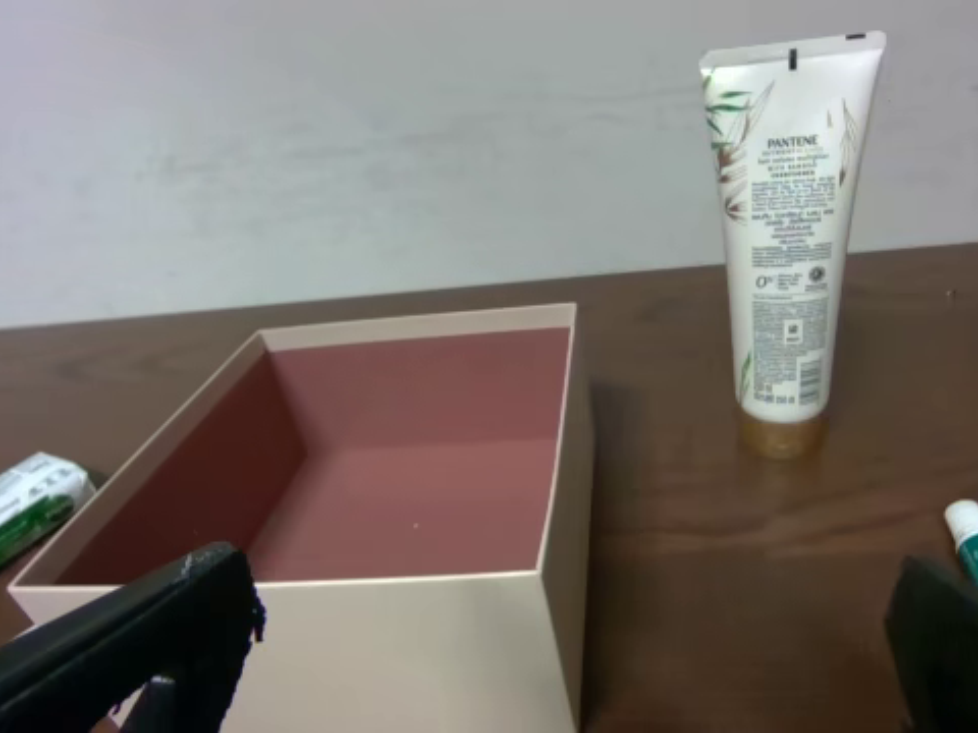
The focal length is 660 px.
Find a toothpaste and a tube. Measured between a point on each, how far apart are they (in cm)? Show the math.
Toothpaste: at (19, 508), depth ≈ 37.5 cm
Tube: at (787, 90), depth ≈ 29.0 cm
Offset across the image ≈ 45.8 cm
Depth offset = 37.5 − 29.0 = 8.5 cm
Distance = √(offset across the image² + depth offset²) = √(45.8² + 8.5²) = 46.6 cm
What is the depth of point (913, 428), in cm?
37.6
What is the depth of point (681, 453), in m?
0.385
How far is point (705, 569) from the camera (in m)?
0.309
